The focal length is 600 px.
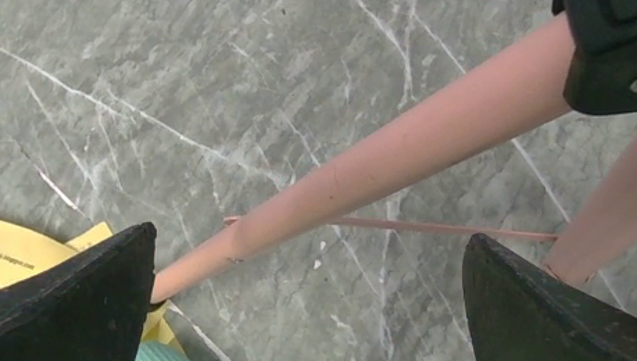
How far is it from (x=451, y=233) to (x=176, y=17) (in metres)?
0.225

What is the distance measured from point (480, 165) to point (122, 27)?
25.0 centimetres

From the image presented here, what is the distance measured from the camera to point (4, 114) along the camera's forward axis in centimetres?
40.1

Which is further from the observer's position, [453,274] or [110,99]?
[110,99]

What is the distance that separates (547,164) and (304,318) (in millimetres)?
151

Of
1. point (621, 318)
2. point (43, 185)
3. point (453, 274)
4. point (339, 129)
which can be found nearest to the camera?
point (621, 318)

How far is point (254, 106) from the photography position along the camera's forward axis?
0.360 meters

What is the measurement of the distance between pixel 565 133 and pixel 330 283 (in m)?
0.148

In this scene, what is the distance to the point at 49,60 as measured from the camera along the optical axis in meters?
0.405

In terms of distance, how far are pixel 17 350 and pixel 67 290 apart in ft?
0.055

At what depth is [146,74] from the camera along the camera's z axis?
384 millimetres

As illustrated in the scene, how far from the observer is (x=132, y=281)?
0.134 metres

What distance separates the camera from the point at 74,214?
367 mm

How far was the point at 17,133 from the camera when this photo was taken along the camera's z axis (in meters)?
0.393

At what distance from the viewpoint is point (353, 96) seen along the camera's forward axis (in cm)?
34.8

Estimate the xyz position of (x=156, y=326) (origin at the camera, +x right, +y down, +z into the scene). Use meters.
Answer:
(-0.089, 0.081, 0.334)

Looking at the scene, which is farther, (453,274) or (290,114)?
(290,114)

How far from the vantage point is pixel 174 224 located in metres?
0.350

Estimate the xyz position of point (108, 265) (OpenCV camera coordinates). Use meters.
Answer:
(-0.042, 0.017, 0.120)

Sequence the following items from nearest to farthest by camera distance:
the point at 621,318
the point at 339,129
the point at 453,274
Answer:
the point at 621,318
the point at 453,274
the point at 339,129

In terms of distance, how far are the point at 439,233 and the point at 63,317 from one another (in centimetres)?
23.9

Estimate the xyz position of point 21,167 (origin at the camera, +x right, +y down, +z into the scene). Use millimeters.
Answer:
(-190, -8, 386)
